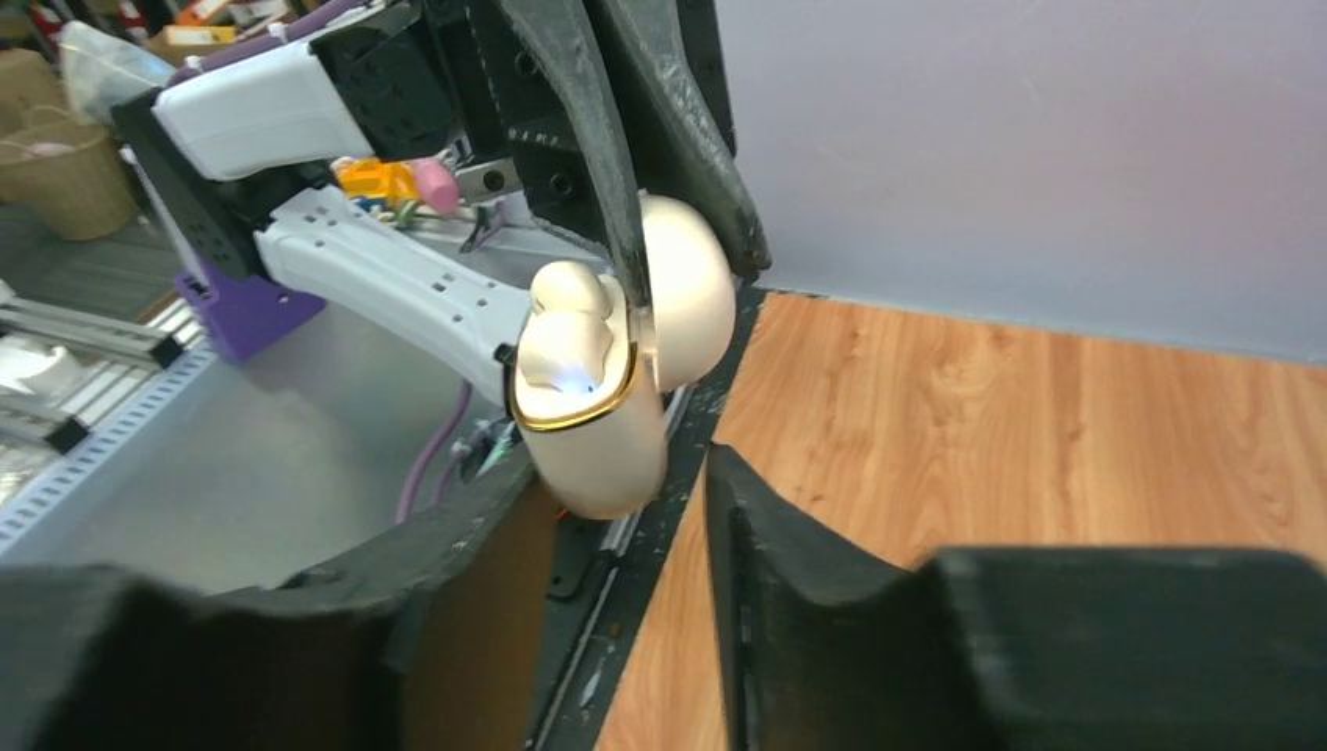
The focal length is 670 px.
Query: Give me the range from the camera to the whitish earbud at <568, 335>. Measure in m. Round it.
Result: About 0.11 m.
